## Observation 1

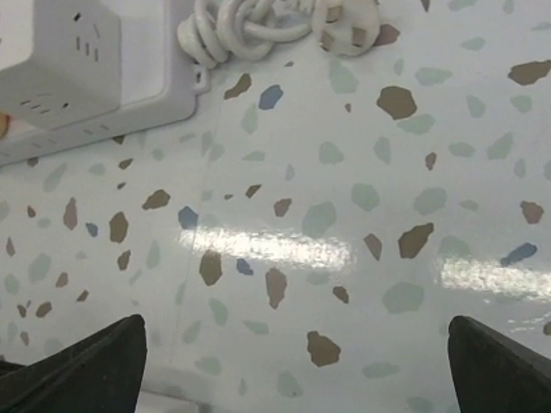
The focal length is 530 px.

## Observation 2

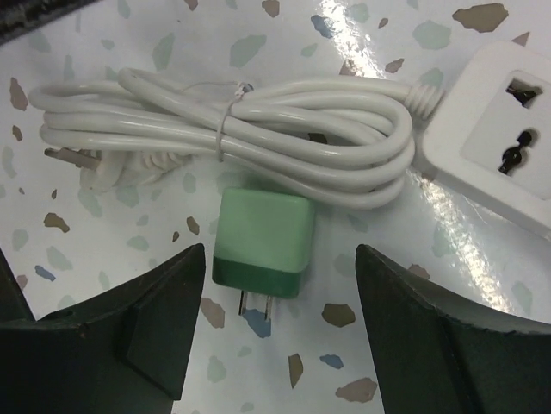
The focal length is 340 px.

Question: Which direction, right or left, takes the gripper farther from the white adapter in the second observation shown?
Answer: left

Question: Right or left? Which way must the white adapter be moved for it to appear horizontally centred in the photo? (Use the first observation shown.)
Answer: right

